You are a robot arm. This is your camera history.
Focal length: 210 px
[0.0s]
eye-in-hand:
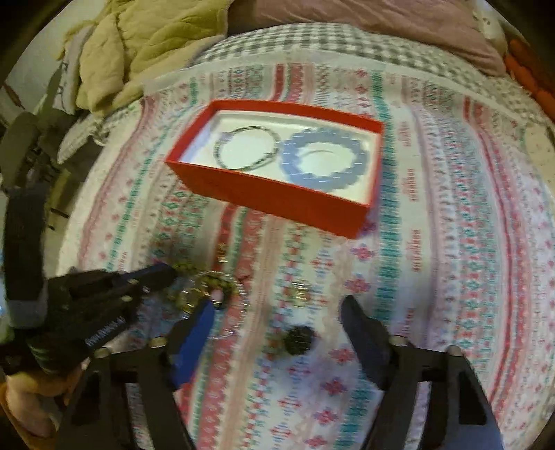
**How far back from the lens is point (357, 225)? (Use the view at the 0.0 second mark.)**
14.6cm

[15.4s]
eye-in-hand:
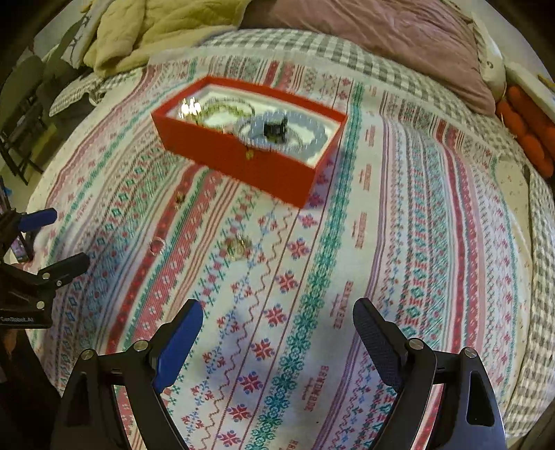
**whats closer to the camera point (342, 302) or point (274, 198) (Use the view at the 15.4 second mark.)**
point (342, 302)

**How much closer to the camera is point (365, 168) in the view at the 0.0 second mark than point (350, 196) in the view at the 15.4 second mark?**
4.9cm

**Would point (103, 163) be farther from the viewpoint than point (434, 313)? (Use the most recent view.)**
yep

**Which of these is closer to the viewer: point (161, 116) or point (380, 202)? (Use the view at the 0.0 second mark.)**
point (380, 202)

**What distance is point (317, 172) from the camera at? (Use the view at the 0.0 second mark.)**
15.5cm

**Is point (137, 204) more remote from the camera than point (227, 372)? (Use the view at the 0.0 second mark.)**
yep

